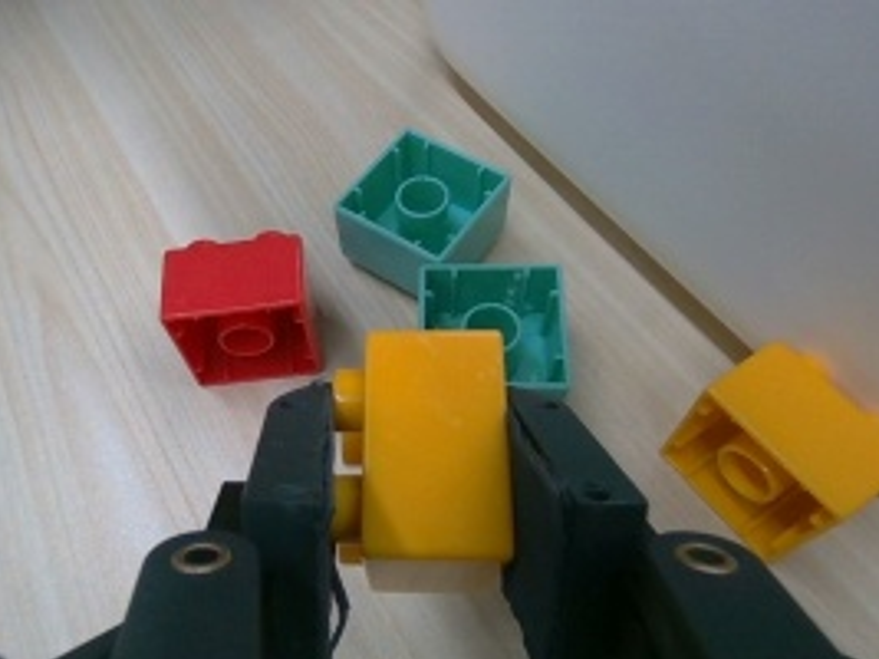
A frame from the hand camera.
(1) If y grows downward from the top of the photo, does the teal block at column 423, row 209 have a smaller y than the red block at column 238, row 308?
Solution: Yes
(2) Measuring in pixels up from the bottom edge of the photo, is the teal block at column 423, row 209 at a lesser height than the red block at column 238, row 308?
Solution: No
